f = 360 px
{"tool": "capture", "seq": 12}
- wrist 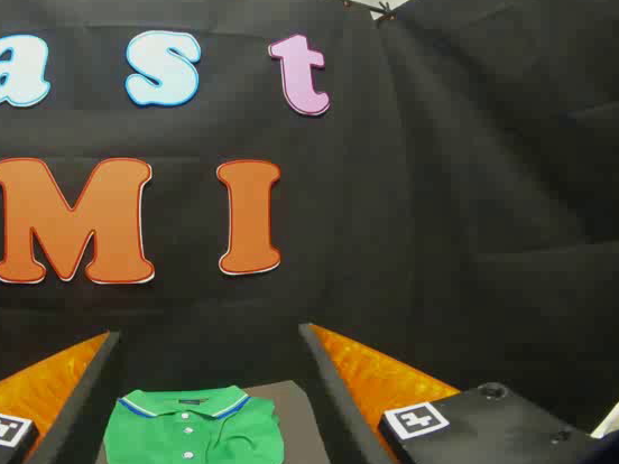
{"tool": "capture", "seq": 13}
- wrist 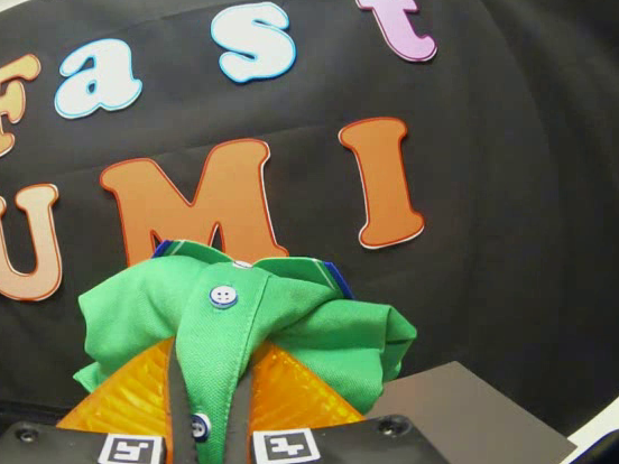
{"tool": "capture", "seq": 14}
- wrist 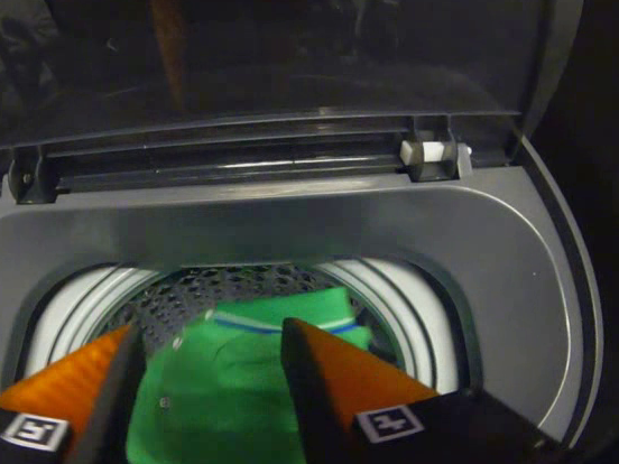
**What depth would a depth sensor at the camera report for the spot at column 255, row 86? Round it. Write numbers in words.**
nineteen centimetres

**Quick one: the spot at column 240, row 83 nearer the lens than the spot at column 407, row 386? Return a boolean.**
false

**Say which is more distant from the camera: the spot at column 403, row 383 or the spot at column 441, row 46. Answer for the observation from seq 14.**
the spot at column 441, row 46

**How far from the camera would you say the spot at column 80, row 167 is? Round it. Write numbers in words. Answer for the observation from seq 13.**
seventy-one centimetres

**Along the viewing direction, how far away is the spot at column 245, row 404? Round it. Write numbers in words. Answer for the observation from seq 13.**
ten centimetres

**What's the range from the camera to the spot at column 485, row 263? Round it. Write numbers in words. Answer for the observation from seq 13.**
ninety centimetres

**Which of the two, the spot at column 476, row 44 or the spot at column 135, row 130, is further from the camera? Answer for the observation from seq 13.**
the spot at column 476, row 44

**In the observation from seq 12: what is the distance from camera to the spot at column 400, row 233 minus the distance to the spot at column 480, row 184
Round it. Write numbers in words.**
twenty-one centimetres

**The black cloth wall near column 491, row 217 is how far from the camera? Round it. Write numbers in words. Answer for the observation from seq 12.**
one hundred two centimetres

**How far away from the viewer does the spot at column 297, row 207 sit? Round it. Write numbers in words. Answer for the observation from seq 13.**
eighty-one centimetres

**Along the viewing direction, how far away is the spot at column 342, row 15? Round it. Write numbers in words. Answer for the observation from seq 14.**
sixteen centimetres

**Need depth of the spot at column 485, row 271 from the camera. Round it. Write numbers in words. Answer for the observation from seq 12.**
one hundred three centimetres

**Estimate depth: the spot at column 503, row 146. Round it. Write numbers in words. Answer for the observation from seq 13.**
ninety-one centimetres

